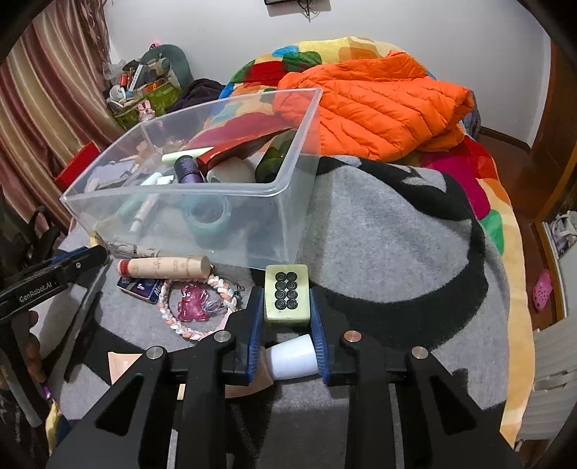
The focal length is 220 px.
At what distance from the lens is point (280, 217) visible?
3.97 inches

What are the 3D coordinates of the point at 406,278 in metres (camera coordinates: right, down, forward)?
(0.079, 0.025, 0.127)

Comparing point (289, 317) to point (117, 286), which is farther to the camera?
point (117, 286)

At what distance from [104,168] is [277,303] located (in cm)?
26.5

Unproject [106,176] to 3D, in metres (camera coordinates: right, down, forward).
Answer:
(-0.222, -0.078, 0.206)

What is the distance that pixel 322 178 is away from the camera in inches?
7.63

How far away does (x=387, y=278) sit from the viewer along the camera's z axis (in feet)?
0.43

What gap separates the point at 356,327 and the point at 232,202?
0.09m

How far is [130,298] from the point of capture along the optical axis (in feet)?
0.48

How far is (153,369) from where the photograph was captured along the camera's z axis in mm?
55

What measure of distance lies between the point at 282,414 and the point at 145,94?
1887 mm

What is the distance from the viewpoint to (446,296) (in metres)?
0.11

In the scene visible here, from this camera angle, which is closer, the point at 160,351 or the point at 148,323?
the point at 160,351

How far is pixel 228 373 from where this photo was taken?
0.209ft

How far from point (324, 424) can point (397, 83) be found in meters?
0.58

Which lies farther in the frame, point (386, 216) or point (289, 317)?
point (386, 216)

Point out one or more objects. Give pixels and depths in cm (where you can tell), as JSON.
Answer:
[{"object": "white-capped beige tube", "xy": [292, 355], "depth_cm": 9.4}, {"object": "green mahjong tile", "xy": [287, 294], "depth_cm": 11.7}, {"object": "pink charm", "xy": [195, 305], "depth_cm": 13.3}, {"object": "wooden cylinder", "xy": [170, 267], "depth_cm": 13.5}, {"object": "orange jacket", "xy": [375, 105], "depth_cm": 33.2}, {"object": "clear plastic bin", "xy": [252, 202]}]

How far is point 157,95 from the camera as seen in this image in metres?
1.22
